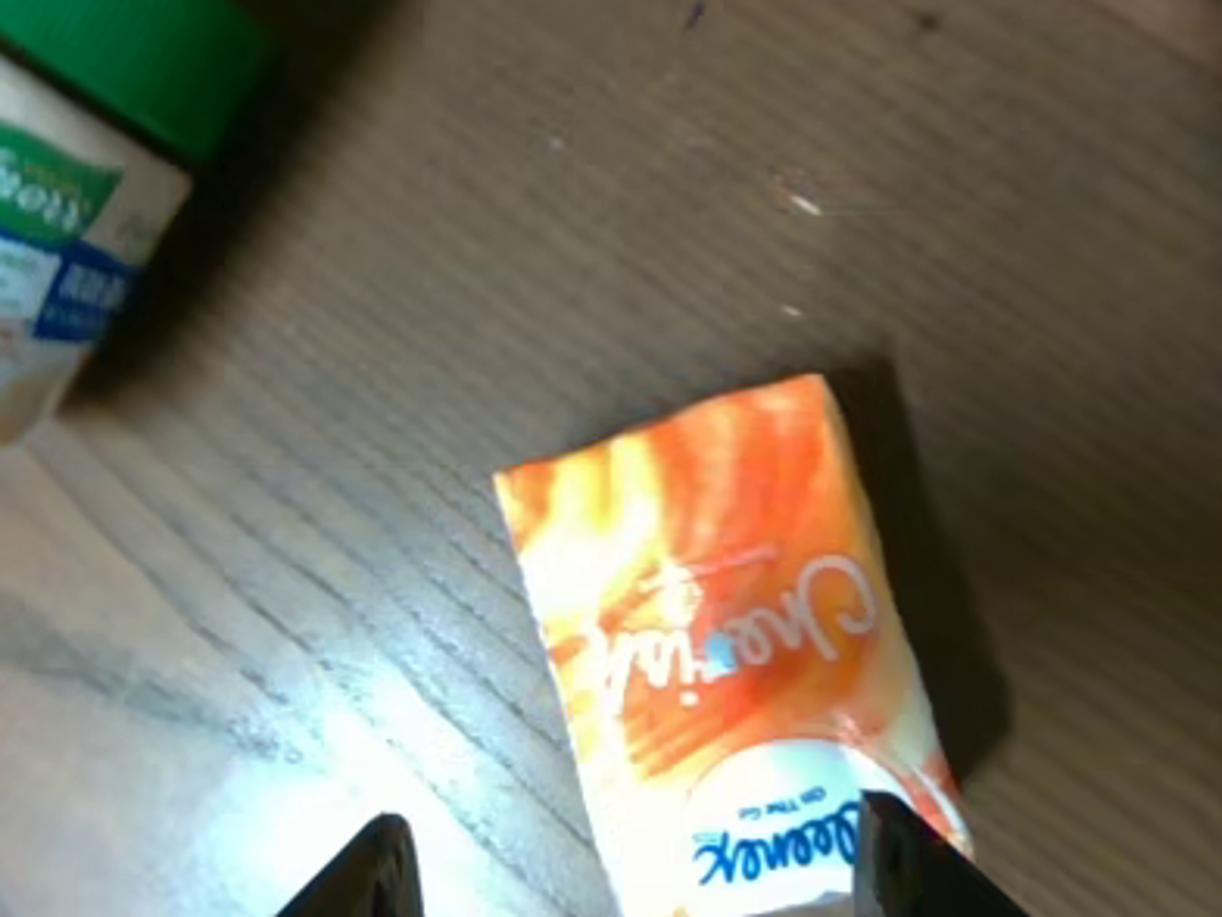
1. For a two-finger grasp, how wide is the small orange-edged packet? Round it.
2 inches
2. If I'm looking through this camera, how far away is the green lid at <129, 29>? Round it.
5 inches
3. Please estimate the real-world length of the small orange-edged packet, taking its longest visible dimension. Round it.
3 inches
